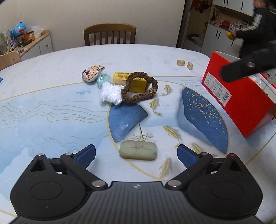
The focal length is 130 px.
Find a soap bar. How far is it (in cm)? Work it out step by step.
Location: (138, 149)
Edge pixels: (119, 148), (157, 151)
Size in the image = sqrt((157 - 119)^2 + (151 - 148)^2) = 38 px
Physical size: about 5.3 cm
Distance = focal length * physical size / size in the image = 130 * 5.3 / 38 = 18.1 cm
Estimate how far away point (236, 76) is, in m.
0.098
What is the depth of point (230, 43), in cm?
149.2
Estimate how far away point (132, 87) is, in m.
0.269
